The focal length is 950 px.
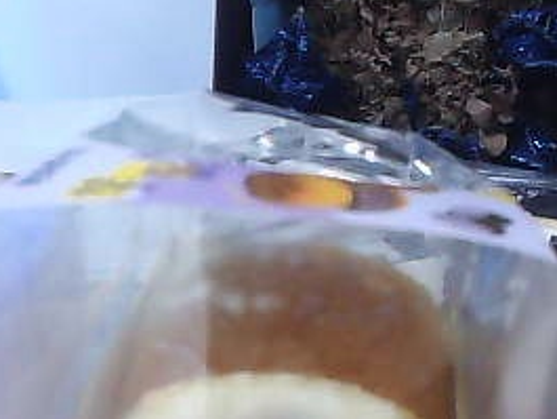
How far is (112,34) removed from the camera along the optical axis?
2.181 ft

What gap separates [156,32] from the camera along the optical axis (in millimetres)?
657

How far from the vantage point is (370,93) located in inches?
19.70

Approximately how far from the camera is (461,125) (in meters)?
0.479

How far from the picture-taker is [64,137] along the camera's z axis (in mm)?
371

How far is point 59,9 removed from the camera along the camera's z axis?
0.669 meters

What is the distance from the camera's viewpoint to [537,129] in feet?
1.554

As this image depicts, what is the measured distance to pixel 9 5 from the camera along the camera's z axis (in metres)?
0.676

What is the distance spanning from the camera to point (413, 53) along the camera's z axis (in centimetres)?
49.6
